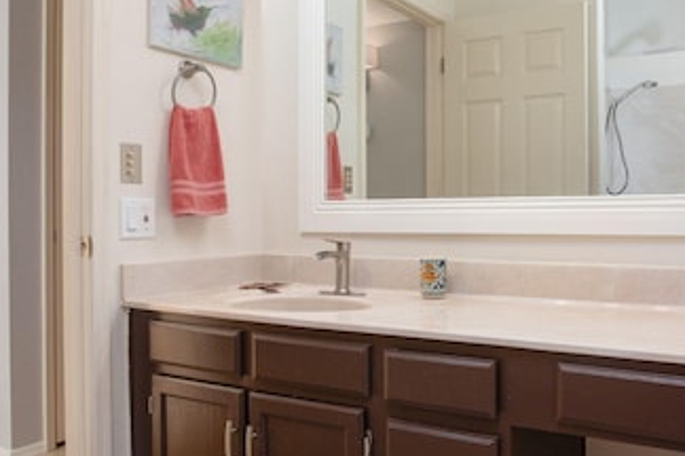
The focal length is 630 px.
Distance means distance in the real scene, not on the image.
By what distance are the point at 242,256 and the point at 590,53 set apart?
1357mm

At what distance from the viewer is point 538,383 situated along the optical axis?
123 cm

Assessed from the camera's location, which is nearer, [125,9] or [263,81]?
[125,9]

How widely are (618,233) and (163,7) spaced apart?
1539 millimetres

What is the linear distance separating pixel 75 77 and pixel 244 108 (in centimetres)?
57

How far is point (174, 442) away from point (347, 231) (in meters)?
0.82

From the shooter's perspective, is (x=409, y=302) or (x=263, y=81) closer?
(x=409, y=302)

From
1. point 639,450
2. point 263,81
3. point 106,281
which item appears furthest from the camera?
point 263,81

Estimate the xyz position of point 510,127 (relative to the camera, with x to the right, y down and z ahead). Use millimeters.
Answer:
(517, -307, 1845)

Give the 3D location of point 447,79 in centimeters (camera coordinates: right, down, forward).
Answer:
(35, -48, 198)

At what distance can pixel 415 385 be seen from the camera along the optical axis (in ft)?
4.54

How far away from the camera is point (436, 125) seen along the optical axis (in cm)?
201

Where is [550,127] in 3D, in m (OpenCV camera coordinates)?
(0.62, -0.30, 1.77)

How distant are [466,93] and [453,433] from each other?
41.9 inches

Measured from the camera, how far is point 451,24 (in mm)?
1947

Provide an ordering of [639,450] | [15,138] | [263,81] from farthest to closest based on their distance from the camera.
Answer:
[15,138] > [263,81] > [639,450]

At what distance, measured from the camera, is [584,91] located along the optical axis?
1702 millimetres

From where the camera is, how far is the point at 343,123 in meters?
2.21

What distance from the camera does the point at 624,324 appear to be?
53.2 inches

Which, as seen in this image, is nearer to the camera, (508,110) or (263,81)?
(508,110)

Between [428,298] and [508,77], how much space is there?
72 cm

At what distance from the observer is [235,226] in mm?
2304

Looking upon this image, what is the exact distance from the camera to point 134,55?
2.00 meters
